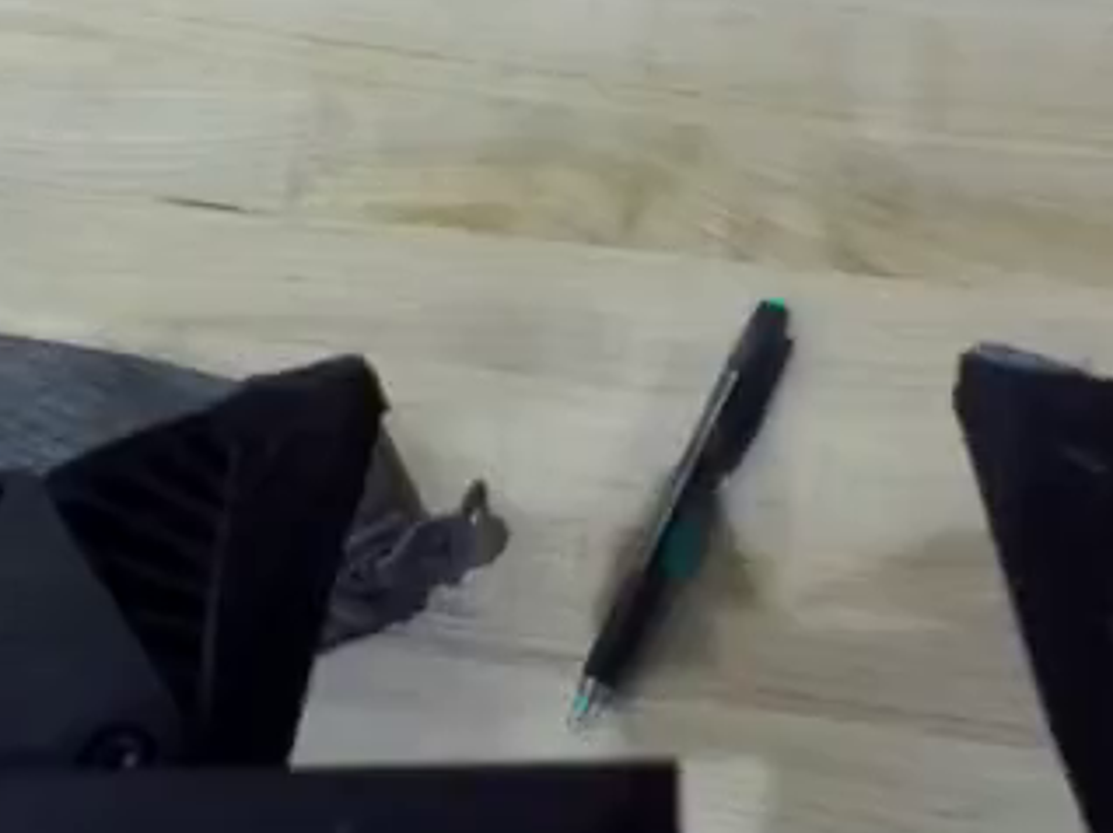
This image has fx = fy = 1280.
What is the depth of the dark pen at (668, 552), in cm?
39.2
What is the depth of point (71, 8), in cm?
47.0
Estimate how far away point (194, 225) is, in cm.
44.3
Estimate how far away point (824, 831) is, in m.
0.373
